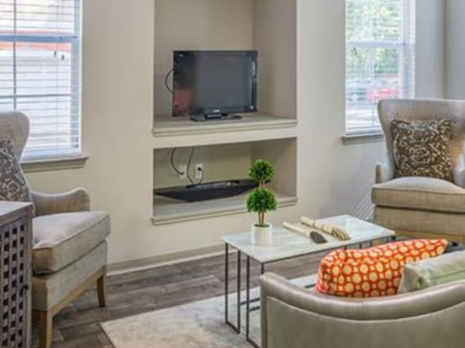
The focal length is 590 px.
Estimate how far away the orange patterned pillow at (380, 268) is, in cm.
168.0
